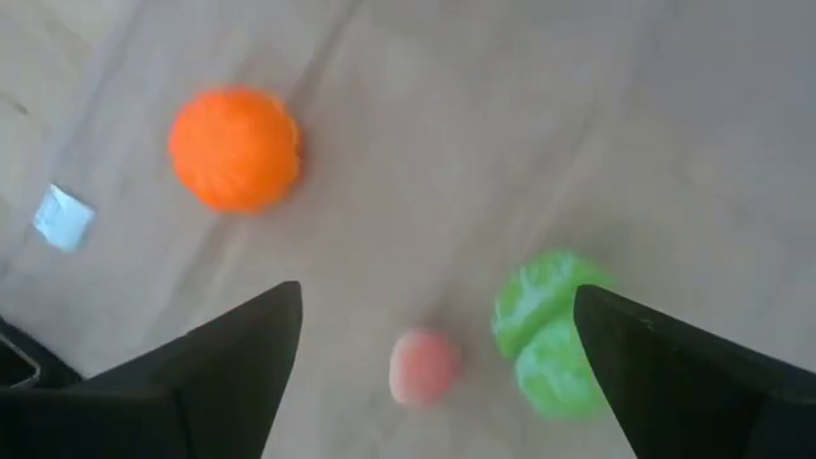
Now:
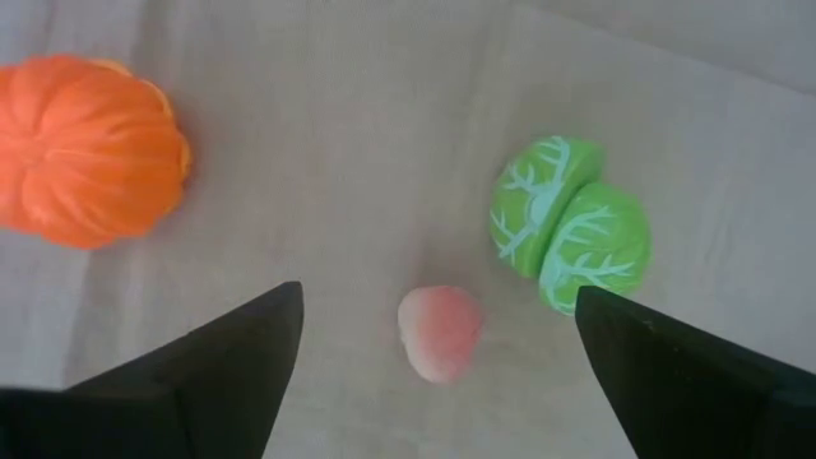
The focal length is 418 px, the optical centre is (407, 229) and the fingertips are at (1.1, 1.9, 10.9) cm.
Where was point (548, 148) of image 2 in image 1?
[558, 260]
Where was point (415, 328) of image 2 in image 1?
[398, 355]
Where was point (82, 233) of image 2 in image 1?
[217, 202]
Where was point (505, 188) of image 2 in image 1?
[511, 278]
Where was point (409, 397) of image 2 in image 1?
[386, 410]
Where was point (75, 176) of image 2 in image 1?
[225, 167]
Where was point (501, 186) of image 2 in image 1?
[510, 276]
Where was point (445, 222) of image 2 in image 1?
[466, 285]
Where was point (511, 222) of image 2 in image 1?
[503, 307]
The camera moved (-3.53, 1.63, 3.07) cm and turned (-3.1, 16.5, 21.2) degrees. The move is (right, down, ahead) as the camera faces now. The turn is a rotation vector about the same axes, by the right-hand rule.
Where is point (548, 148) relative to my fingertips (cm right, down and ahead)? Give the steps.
In image 1: (558, 260)
Lens distortion: small
With the camera's turn undone = (558, 260) rotated by (3.1, -16.5, -21.2) degrees = (431, 204)
Shift in x = 431 - 548 = -117 px
Pixels from centre = 431 - 407 = 24 px
Depth = (focal length * move right - pixels from centre * move ahead) / shift = (418 * (-3.53) - 24 * 3.07) / (-117) = (-1475.54 - 73.68) / (-117) = -1549.22 / (-117) = 13.2 cm
Right of the camera = (x - centre x) * depth / focal length = (548 - 407) * 13.2 / 418 = 4.5 cm
Down from the camera = (y - centre y) * depth / focal length = (148 - 229) * 13.2 / 418 = -2.6 cm
From the fingertips = (right, down, depth) - fingertips = (4.5, -2.6, 13.2) - (1.1, 1.9, 10.9) = (3.4, -4.5, 2.3) cm
Would the fingertips close on that exact spot? no
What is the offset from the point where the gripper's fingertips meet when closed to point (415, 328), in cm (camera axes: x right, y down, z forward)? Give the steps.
In image 1: (398, 355)
Lens distortion: small
With the camera's turn undone = (398, 355) rotated by (3.1, -16.5, -21.2) degrees = (321, 352)
Shift in x = 321 - 415 = -94 px
Pixels from centre = 321 - 407 = -86 px
Depth = (focal length * move right - pixels from centre * move ahead) / shift = (418 * (-3.53) - (-86) * 3.07) / (-94) = (-1475.54 - (-264.02)) / (-94) = -1211.52 / (-94) = 12.9 cm
Right of the camera = (x - centre x) * depth / focal length = (415 - 407) * 12.9 / 418 = 0.2 cm
Down from the camera = (y - centre y) * depth / focal length = (328 - 229) * 12.9 / 418 = 3.1 cm
From the fingertips = (right, down, depth) - fingertips = (0.2, 3.1, 12.9) - (1.1, 1.9, 10.9) = (-0.9, 1.2, 2.0) cm
Would the fingertips close on that exact spot? no
